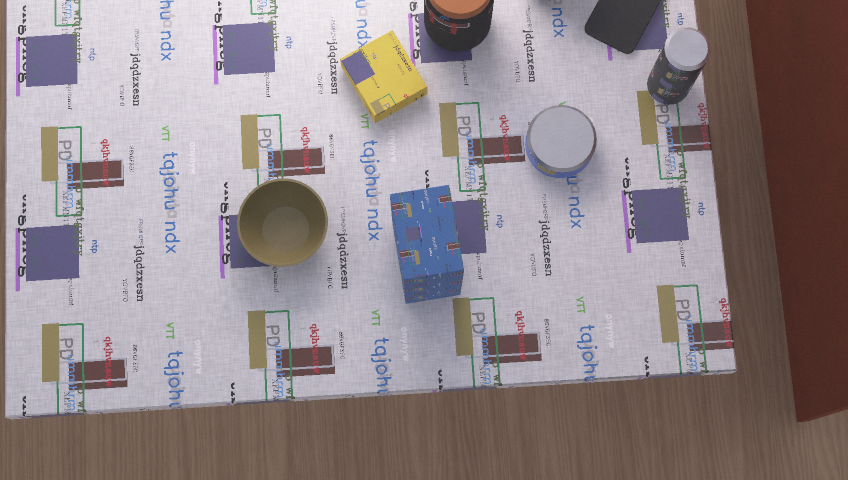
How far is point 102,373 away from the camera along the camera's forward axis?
5.313 ft

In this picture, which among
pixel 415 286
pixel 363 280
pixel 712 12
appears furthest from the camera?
pixel 712 12

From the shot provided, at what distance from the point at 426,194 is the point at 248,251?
9.52 inches

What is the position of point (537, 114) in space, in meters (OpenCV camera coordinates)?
(0.138, -0.153, 1.656)

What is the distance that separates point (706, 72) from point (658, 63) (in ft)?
3.288

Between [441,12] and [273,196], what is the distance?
29.9 centimetres

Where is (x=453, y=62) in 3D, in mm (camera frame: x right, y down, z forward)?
(37, -222, 1704)

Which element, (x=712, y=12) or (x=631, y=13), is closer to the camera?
(x=631, y=13)

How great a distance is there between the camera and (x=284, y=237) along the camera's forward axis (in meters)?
1.651

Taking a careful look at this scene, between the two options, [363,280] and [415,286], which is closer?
[415,286]

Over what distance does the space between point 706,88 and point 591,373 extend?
3.604ft

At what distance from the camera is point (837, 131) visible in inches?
83.03

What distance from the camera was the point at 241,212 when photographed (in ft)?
5.313

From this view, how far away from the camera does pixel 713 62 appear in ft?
8.461

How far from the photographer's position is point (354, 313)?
1.635 metres

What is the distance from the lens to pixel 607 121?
1.687m

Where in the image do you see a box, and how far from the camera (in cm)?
(383,76), 166.9 cm

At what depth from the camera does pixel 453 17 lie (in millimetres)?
1601
